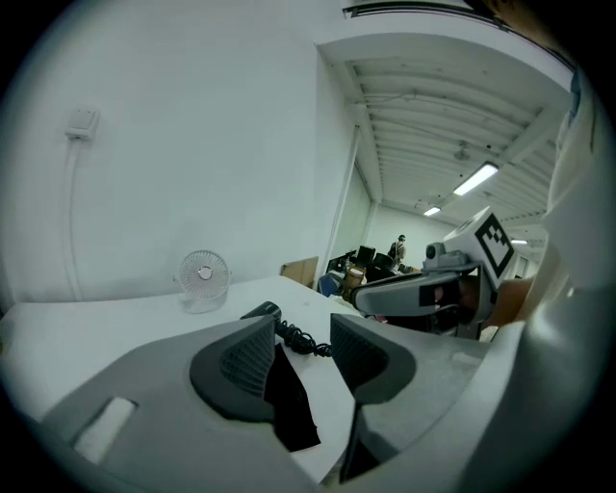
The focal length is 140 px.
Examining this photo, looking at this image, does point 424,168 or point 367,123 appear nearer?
point 367,123

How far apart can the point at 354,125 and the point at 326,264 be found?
6.024 ft

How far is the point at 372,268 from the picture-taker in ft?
6.657

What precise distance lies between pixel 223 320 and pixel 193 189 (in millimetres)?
460

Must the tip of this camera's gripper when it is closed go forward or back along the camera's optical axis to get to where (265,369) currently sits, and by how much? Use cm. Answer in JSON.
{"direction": "back", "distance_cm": 1.9}

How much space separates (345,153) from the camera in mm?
1478

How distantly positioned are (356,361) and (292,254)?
1.075 m

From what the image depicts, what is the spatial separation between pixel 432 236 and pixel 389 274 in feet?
12.273

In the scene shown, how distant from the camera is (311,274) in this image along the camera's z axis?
1.548 metres

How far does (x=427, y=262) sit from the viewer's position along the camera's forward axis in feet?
0.504

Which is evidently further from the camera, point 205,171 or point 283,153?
point 283,153

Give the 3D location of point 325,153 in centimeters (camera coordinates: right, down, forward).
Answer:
(17.6, -78.1, 112.4)

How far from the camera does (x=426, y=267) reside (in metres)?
0.154

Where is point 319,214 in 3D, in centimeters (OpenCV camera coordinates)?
(13.0, -28.6, 134.5)

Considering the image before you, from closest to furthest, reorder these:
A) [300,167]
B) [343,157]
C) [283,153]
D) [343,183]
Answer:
[283,153], [300,167], [343,157], [343,183]

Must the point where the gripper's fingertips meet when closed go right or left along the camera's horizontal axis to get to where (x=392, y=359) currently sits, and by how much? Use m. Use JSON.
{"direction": "right", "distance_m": 0.030}

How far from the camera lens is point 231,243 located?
2.121 feet

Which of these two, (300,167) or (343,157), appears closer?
(300,167)

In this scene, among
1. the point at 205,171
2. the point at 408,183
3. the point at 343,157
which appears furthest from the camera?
the point at 408,183

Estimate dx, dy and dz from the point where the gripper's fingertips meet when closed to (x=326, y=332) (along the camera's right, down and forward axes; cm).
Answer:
(5.9, 22.3, 30.4)

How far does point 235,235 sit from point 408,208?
17.114ft

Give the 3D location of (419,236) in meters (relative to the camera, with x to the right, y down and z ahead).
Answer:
(3.748, -0.271, 4.080)

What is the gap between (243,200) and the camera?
63.4cm

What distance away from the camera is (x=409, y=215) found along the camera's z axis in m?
4.321

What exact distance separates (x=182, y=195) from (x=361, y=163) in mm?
2886

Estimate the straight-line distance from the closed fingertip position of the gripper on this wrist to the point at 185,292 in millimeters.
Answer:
374

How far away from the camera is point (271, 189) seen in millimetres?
764
